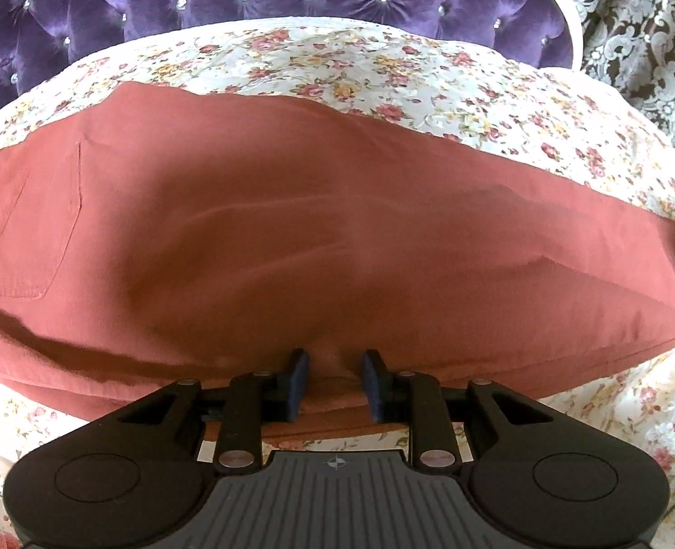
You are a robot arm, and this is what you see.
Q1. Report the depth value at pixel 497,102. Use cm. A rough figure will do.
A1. Around 30 centimetres.

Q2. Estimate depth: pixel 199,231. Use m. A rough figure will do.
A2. It's about 0.15 metres away.

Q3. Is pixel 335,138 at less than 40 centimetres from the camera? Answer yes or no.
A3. yes

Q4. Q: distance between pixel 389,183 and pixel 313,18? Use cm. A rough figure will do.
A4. Somewhere around 35 centimetres.

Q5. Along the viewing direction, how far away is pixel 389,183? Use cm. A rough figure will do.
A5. I'd estimate 19 centimetres.

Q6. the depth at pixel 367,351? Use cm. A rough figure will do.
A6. I'd say 13 centimetres.

